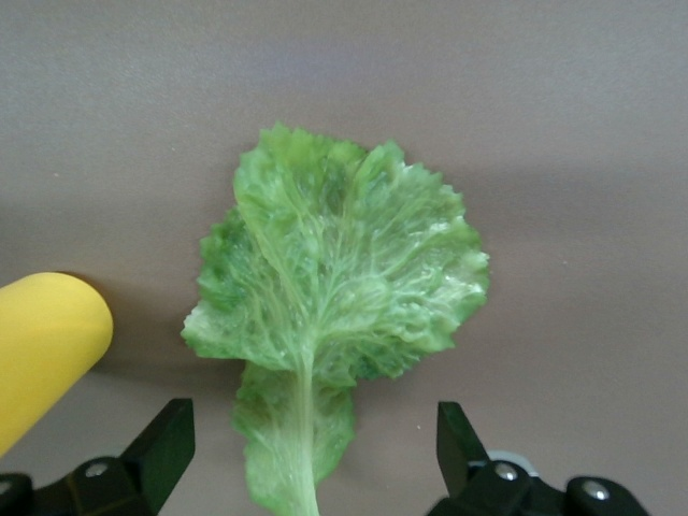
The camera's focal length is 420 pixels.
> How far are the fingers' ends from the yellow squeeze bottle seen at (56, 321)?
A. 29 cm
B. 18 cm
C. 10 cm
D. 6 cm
C
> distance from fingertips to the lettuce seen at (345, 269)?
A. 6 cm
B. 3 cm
A
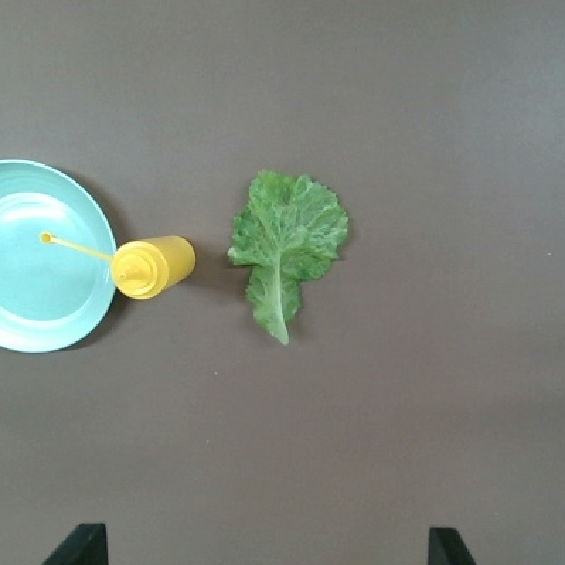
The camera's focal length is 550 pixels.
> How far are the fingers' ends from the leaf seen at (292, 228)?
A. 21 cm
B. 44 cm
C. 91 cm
B
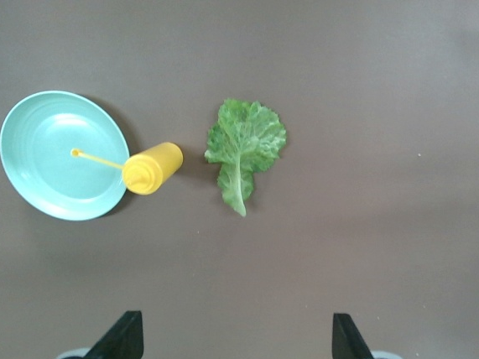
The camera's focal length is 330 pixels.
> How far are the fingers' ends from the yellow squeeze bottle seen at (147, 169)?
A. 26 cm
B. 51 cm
A
